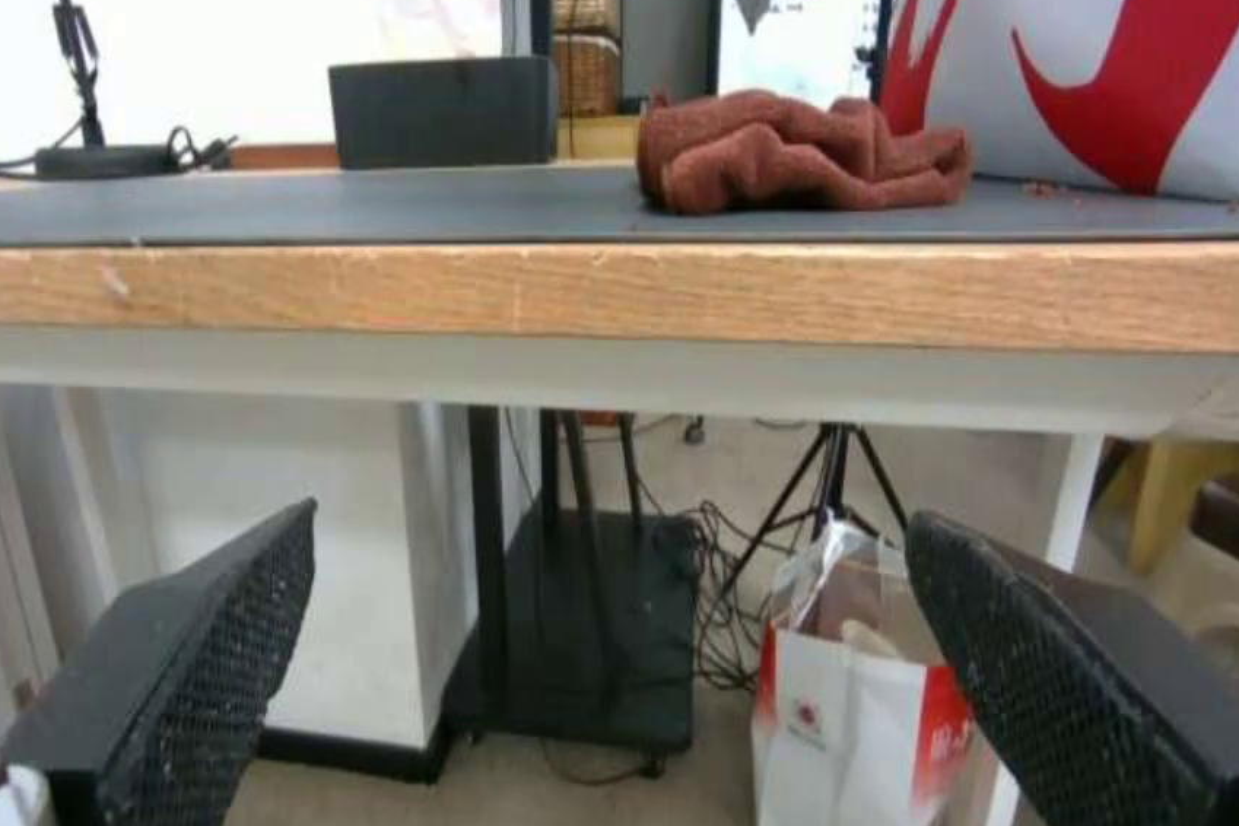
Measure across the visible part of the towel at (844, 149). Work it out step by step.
Real span ~ 13.3 cm
Edge pixels: (636, 154), (970, 146)
Span in the image = sqrt((970 - 636)**2 + (154 - 146)**2) = 334 px
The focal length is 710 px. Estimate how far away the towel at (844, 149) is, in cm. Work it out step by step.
Depth = focal length * real span / span in the image = 710 * 13.3 / 334 = 28.3 cm
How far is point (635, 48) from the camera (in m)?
2.512
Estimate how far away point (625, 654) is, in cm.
128.5
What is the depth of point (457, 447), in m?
1.236
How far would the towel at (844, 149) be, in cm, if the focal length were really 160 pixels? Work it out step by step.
Depth = focal length * real span / span in the image = 160 * 13.3 / 334 = 6.4 cm
